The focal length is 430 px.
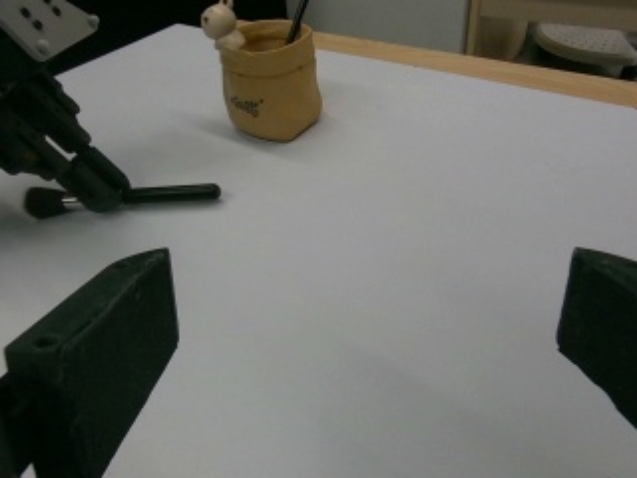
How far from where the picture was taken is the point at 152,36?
632 millimetres

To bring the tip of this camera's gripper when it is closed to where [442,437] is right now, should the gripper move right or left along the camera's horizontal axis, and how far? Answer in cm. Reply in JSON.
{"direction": "right", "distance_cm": 4.1}

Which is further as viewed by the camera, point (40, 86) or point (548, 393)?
point (40, 86)

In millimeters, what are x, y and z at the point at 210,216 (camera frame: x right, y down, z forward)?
(-76, -16, 307)

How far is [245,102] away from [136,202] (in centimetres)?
11.6

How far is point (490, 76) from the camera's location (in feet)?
1.486

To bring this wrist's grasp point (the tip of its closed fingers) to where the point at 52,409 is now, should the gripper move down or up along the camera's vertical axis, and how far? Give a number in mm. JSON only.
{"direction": "down", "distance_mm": 17}

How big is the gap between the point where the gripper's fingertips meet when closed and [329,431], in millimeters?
108

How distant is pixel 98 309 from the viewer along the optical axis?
0.223ft

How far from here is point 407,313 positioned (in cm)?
22.7

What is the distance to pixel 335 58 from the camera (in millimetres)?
489

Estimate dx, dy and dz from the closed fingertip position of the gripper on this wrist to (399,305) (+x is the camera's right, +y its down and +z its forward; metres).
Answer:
(0.032, 0.029, 0.119)

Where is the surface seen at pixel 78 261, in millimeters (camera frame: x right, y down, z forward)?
(-159, 15, 289)

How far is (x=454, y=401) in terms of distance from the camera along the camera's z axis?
0.622 ft

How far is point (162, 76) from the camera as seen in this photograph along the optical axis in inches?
20.16

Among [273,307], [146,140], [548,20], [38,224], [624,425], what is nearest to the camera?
[624,425]

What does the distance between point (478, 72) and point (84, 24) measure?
37.5 cm

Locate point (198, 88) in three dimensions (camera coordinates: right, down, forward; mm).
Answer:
(-131, -164, 474)

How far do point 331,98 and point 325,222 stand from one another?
0.181 meters

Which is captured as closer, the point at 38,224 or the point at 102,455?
the point at 102,455

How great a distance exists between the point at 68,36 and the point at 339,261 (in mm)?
205

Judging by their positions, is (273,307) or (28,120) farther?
(28,120)

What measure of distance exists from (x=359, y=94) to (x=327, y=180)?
0.138 m

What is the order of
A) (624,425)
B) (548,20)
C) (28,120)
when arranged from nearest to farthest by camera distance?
1. (624,425)
2. (28,120)
3. (548,20)

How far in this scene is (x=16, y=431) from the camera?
0.190ft

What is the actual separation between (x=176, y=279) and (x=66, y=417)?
8.35 inches

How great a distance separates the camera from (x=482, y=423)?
18.2 cm
